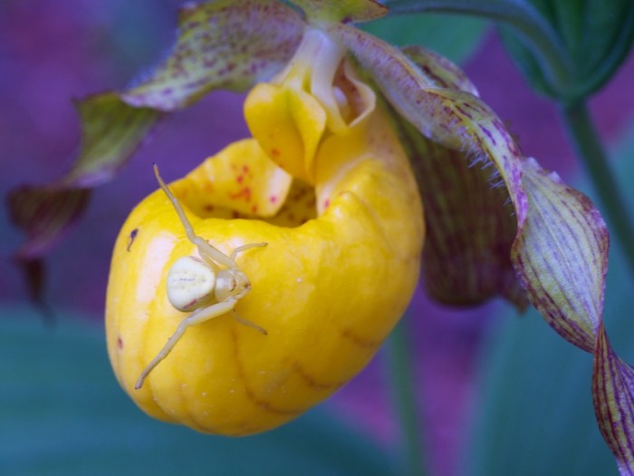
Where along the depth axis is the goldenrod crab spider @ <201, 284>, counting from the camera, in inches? 4.8
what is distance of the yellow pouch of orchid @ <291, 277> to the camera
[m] 0.125
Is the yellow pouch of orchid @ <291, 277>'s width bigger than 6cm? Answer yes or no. no
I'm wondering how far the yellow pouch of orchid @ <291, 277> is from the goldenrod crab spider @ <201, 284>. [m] 0.010
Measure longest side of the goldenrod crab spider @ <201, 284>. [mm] 23
